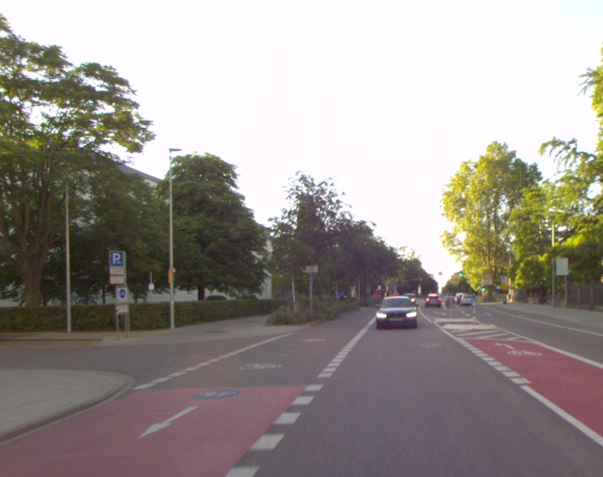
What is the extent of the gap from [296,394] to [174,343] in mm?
12314

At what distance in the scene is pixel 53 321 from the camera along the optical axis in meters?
24.5

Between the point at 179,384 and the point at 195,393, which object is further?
the point at 179,384

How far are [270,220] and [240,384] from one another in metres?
24.9

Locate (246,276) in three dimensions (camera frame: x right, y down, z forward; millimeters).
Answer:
(-3952, 3031, 38543)

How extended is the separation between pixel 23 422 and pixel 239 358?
6648mm

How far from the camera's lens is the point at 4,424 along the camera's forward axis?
7.30 metres

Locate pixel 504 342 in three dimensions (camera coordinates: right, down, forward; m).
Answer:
(6.93, 3.47, 15.12)

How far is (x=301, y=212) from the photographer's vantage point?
34.2 m

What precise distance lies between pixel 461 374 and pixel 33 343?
18959 millimetres

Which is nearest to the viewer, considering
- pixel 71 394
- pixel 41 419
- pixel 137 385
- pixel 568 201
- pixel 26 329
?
pixel 41 419

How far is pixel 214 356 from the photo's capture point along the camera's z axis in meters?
14.3

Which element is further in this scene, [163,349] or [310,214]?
[310,214]

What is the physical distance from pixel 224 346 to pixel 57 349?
664 centimetres

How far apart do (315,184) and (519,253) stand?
155ft

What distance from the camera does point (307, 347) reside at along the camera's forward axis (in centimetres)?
1526

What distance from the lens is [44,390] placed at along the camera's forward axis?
1012cm

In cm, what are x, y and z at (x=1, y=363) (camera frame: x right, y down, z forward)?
(-858, 374, 1554)

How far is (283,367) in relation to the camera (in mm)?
11332

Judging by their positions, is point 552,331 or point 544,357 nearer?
point 544,357

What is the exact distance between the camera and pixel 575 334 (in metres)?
18.1

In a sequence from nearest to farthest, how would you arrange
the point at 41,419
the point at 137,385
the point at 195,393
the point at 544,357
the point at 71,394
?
the point at 41,419, the point at 195,393, the point at 71,394, the point at 137,385, the point at 544,357

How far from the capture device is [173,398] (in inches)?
335
